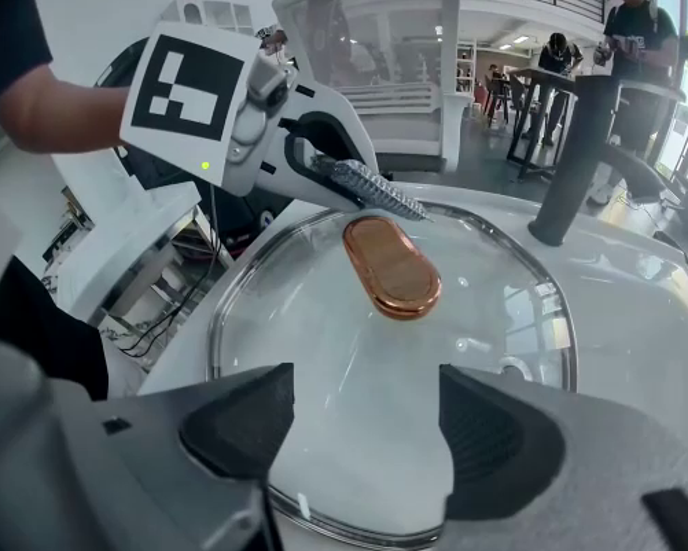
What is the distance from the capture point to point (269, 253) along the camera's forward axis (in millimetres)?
227

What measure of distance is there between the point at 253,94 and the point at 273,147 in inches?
1.77

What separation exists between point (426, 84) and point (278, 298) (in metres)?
0.638

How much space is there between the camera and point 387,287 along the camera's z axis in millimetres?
99

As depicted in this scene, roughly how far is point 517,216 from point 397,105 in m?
0.498

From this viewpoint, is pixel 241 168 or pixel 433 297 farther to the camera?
pixel 241 168

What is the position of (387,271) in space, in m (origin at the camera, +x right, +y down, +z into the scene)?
(0.023, -0.002, 0.106)

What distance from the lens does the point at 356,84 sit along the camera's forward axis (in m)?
0.464

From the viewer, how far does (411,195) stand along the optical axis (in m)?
0.259

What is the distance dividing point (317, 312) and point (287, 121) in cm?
16.2

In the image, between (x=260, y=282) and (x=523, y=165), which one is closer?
(x=260, y=282)

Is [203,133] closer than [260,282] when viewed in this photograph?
Yes

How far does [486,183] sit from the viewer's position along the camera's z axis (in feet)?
3.860

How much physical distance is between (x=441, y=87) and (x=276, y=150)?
1.853ft

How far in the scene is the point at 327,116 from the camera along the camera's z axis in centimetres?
13.7

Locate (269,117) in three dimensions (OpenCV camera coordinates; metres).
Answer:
(-0.055, -0.109, 0.119)

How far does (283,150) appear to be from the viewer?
0.459ft

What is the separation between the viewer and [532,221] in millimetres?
189

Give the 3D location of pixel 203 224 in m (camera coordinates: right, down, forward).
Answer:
(-0.414, -0.143, 0.541)

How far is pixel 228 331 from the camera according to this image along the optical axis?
17.4 centimetres

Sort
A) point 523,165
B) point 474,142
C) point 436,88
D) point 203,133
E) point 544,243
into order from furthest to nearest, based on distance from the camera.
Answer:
point 474,142, point 523,165, point 436,88, point 544,243, point 203,133

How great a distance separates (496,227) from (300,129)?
21.8cm

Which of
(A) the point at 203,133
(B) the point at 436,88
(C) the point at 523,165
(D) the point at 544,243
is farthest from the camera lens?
(C) the point at 523,165
